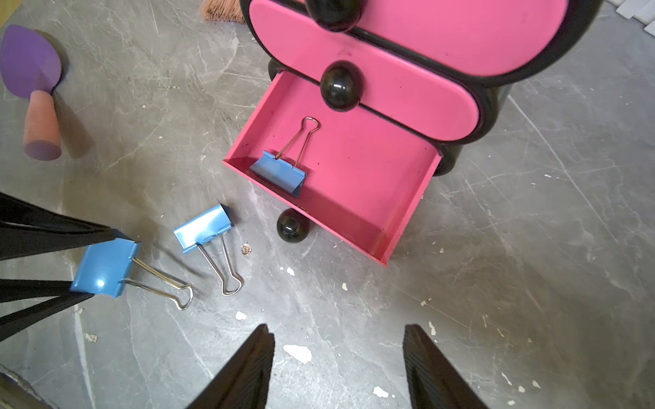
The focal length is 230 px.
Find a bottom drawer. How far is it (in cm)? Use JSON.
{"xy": [369, 165], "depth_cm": 23.6}
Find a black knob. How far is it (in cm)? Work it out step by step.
Position in the image: (342, 80)
Endpoints: (320, 86), (363, 86)
Apparent span = 363 - 320 = 43 px
Physical span ≈ 2.9 cm
Distance from the camera = focal length · physical span / apparent span = 230 · 2.9 / 43 = 15.5 cm
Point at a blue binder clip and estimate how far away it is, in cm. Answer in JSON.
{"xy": [212, 223], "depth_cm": 22.4}
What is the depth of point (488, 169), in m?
0.239
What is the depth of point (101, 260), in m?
0.205
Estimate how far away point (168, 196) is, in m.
0.250
